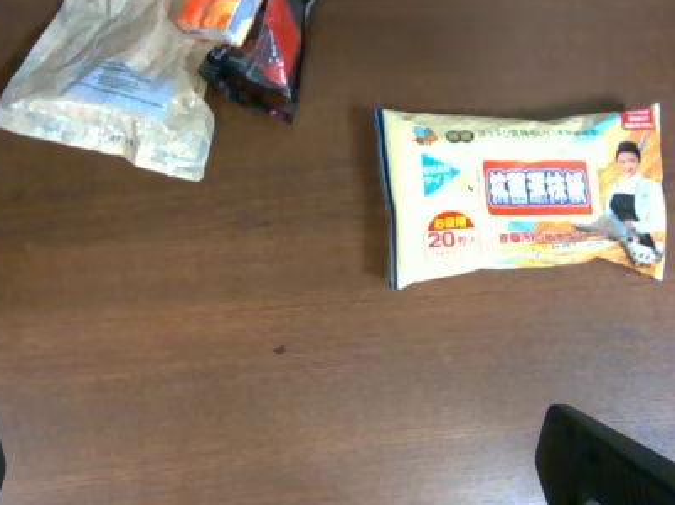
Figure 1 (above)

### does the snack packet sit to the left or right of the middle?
right

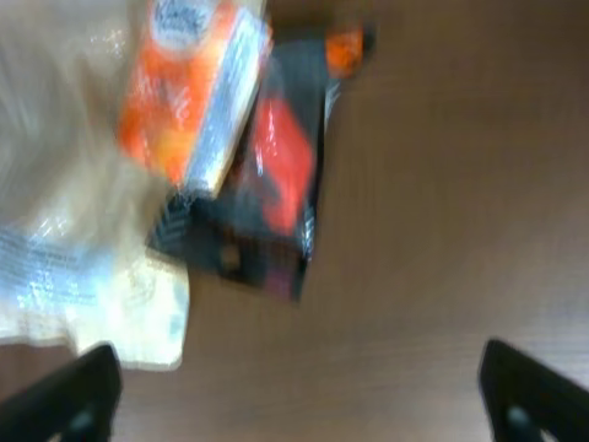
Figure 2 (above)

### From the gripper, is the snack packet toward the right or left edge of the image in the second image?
left

